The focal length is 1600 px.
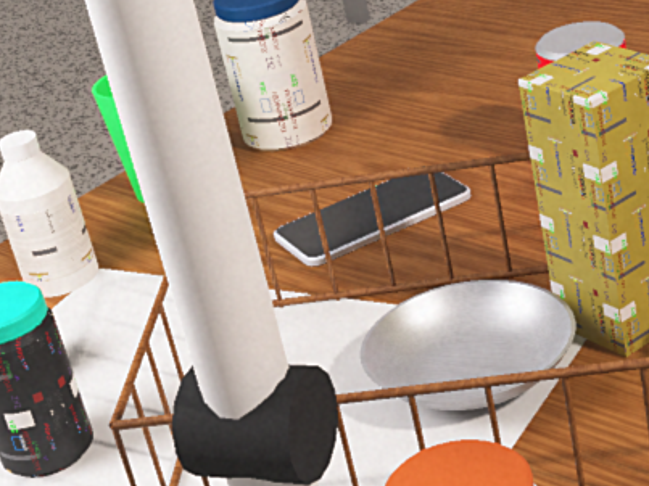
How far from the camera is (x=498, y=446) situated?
0.809 m

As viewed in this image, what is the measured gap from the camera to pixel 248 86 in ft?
4.837

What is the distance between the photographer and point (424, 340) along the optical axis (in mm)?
1148

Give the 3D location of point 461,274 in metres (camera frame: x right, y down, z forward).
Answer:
(0.106, 0.024, 1.239)

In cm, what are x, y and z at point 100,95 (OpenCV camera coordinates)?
(-19.6, -12.9, 141.6)

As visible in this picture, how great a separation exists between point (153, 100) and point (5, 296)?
0.370m

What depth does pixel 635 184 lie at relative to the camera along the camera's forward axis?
1.049 meters

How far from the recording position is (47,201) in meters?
1.308

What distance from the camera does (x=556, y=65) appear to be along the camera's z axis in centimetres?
106.2

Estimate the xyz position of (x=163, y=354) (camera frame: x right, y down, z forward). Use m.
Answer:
(-0.122, 0.085, 1.226)

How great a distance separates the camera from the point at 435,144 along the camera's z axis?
1453mm

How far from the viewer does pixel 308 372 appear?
0.854 metres

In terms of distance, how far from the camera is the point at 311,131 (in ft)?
4.916
